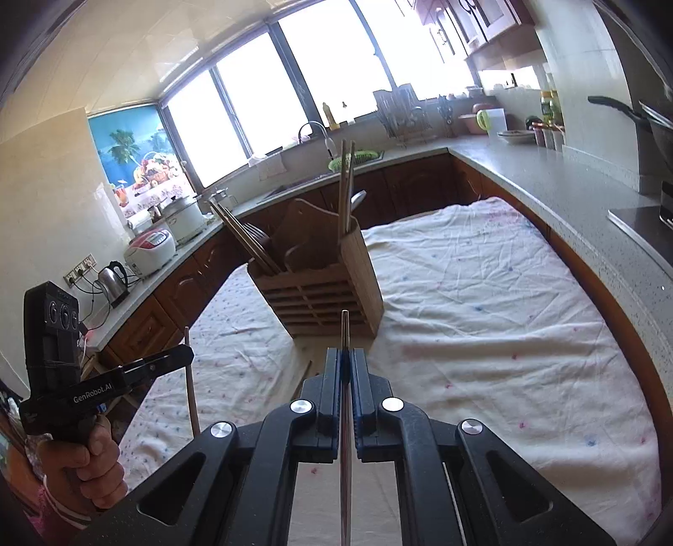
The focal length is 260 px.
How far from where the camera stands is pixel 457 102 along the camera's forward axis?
126.0 centimetres

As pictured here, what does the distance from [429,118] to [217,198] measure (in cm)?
157.9

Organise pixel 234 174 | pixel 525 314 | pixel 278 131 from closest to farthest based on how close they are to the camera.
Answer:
pixel 525 314
pixel 278 131
pixel 234 174

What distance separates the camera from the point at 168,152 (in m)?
1.793

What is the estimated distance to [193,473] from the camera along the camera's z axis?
5.0 centimetres

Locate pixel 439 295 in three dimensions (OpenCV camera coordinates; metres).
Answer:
(0.139, 0.010, 0.352)

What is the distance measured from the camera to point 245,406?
308 mm

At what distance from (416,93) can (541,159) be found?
1.138 m

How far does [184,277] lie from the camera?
1209mm

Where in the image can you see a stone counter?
[568,189]

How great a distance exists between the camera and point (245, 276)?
0.688 meters

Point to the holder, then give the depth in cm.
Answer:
(324,290), 31.0 cm

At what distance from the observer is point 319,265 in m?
0.338

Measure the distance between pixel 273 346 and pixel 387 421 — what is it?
0.349 m

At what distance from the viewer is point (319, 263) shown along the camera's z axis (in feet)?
1.108

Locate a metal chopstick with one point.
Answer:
(345, 420)

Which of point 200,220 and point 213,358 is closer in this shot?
point 213,358

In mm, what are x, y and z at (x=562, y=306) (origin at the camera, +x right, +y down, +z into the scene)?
(277, 23, 237)

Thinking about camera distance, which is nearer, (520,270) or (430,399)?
(430,399)

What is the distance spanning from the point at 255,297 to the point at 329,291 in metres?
0.306
